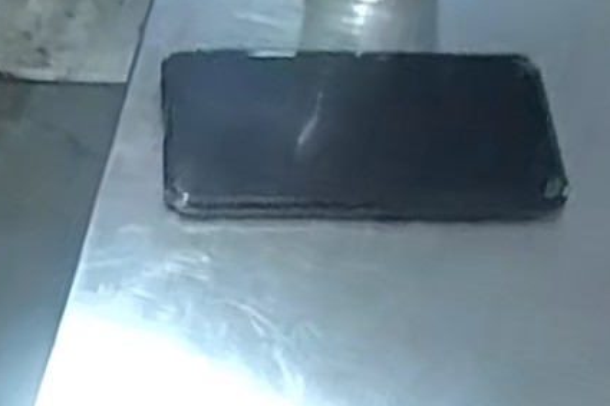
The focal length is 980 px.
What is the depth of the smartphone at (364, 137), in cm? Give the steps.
Opposite edges: (163, 134), (559, 142)
Real size parallel to the image plane ~ 16.5 cm
Size in the image = sqrt((559 - 163)**2 + (142 - 134)**2) = 396 px
Distance = focal length * real size / size in the image = 980 * 16.5 / 396 = 40.8 cm
